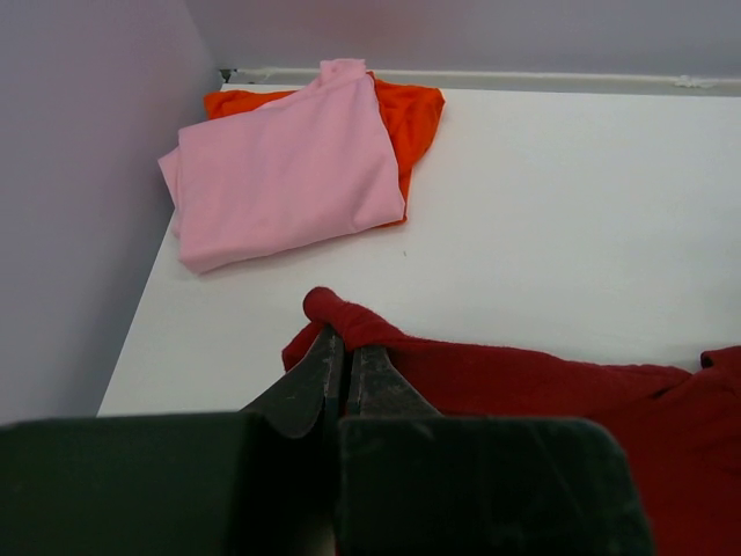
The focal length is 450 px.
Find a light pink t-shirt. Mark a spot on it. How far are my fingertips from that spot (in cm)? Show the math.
Where the fingertips would meet: at (355, 333), depth ≈ 14.9 cm
Light pink t-shirt: at (294, 173), depth ≈ 46.5 cm
Ahead = object depth - fingertip depth = 46.5 - 14.9 = 31.6 cm
Right of the fingertips ≈ -7.5 cm
Down from the fingertips ≈ -13.0 cm
Straight-line distance = √(ahead² + right² + down²) = √(31.6² + (-7.5)² + (-13.0)²) = 35.0 cm
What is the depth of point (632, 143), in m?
0.508
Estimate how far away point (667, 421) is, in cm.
35.8
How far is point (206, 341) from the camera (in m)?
0.457
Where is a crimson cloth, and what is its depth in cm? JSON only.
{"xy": [673, 417], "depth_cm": 35.8}
